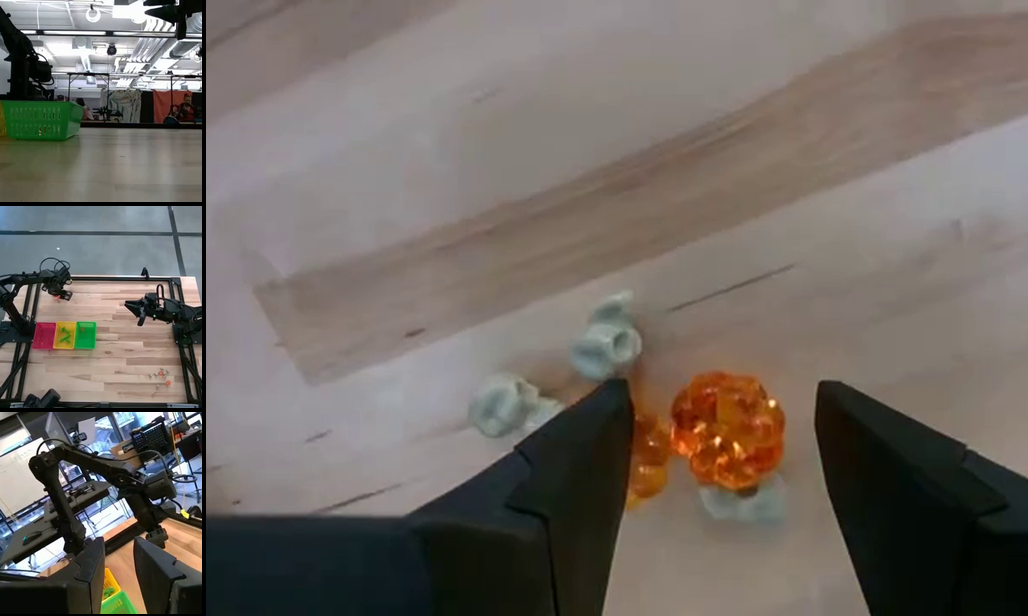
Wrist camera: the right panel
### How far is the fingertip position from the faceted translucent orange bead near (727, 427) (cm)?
The faceted translucent orange bead near (727, 427) is 0.4 centimetres away.

